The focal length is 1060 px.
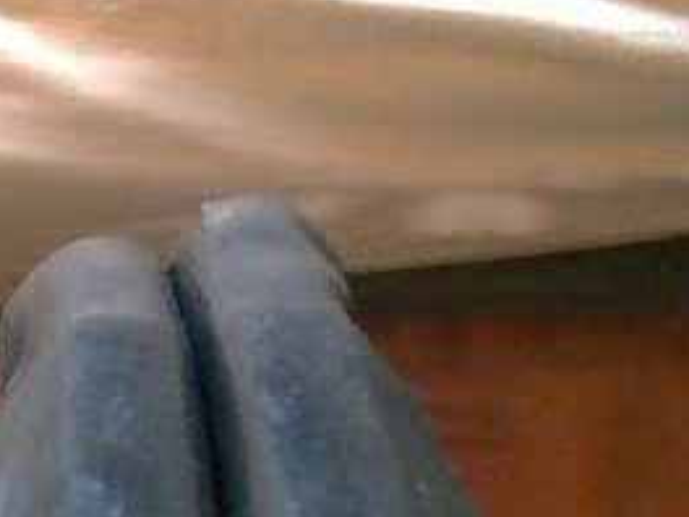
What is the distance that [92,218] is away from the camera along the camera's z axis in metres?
0.318

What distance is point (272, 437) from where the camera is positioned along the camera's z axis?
6.2 cm

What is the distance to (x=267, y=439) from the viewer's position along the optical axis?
6.2 centimetres

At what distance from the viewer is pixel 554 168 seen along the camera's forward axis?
0.323 m

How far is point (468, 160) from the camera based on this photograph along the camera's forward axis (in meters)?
0.323

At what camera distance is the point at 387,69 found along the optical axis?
0.300 metres

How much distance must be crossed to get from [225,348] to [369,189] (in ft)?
0.856

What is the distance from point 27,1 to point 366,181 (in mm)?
112

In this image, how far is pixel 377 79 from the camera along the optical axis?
301 mm

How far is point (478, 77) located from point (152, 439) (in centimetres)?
25.1

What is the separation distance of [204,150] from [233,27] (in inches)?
1.46

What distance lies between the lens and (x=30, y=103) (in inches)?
11.60

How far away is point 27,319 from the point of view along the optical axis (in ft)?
0.244

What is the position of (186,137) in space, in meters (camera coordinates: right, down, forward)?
(-0.046, -0.035, 0.307)

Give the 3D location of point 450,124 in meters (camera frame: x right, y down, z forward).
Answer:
(0.028, -0.037, 0.312)

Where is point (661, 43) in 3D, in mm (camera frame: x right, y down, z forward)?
(77, -53, 285)

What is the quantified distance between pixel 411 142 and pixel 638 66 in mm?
63

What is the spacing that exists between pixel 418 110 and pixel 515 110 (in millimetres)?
26
